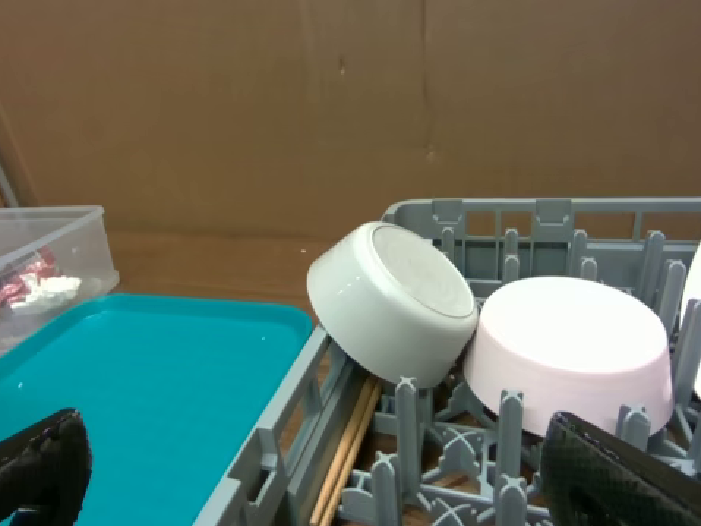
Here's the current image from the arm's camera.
**Question:** What's the range from the camera to the grey dish rack? Give it in cm.
**Answer:** About 21.2 cm.

**Question:** how wide would u say the bowl near [391, 295] is
Give it in cm.
**Answer:** About 10.0 cm.

**Question:** How far does the camera sit from the bowl near [391, 295]? Give it in cm.
**Answer:** About 26.7 cm.

**Question:** Estimate depth: the wooden stick near [351, 427]. Give it in cm.
**Answer:** About 30.3 cm.

